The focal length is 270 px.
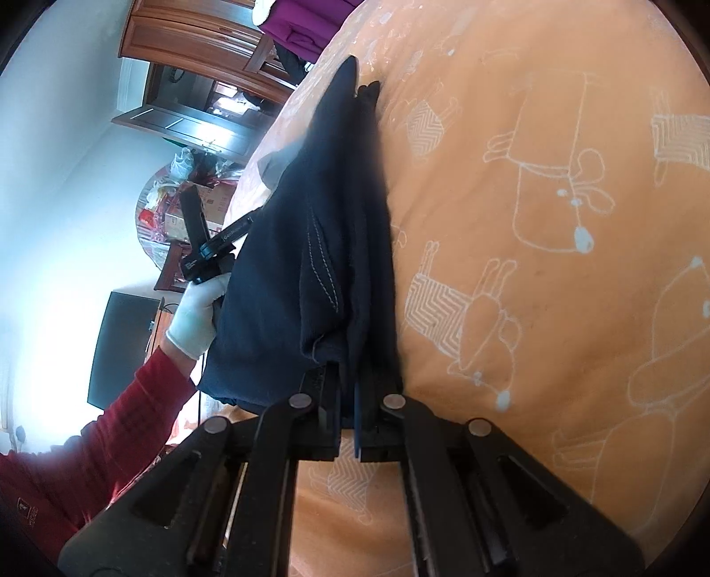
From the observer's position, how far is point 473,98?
0.088 meters

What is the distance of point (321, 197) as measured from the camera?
0.437ft

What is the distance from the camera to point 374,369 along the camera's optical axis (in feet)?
0.329

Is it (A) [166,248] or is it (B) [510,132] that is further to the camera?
(A) [166,248]

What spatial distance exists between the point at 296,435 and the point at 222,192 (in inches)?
78.23

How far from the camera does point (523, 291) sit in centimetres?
6.5

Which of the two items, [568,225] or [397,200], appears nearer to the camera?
[568,225]

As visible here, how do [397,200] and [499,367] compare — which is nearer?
[499,367]

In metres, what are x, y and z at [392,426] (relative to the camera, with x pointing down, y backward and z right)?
(0.041, -0.075, 0.012)

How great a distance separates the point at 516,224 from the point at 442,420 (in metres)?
0.063

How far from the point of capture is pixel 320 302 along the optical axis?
0.116 m

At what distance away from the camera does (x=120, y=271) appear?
152.6cm

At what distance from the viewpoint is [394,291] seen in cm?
11.7

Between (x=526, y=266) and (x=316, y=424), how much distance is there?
0.254ft

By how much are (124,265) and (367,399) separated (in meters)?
2.288

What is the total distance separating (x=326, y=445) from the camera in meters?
0.069

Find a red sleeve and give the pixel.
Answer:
[88,444]

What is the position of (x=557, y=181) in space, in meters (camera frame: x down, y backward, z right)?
(-0.031, -0.057, 0.058)
